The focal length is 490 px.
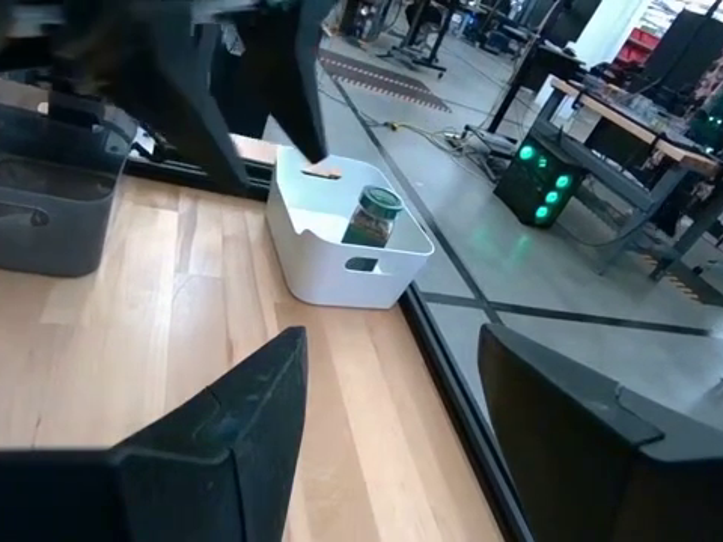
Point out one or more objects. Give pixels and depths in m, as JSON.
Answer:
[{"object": "green-lidded jar", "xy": [380, 213], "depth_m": 0.472}, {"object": "dark tray", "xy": [11, 204], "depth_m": 0.341}]

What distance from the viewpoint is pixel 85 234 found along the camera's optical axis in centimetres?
38.1

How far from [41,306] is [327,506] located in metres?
0.263

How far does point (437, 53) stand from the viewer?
605.8 centimetres

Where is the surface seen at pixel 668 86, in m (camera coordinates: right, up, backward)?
(2.206, 1.330, -3.615)

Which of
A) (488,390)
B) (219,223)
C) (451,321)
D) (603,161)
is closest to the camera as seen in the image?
(488,390)

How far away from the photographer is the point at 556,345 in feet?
7.657

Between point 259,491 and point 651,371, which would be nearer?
point 259,491

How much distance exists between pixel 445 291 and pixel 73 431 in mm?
2122

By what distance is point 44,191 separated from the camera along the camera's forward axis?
47.2 cm

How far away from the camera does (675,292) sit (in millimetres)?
3506

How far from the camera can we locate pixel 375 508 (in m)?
0.340

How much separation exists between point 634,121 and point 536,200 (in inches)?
29.78

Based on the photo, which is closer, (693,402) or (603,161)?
(693,402)

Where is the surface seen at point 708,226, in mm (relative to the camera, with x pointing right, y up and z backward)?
(2337, 299, -3388)

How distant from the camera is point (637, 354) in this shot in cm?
258.0

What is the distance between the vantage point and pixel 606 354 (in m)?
2.451

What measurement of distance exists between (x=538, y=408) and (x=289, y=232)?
0.424m
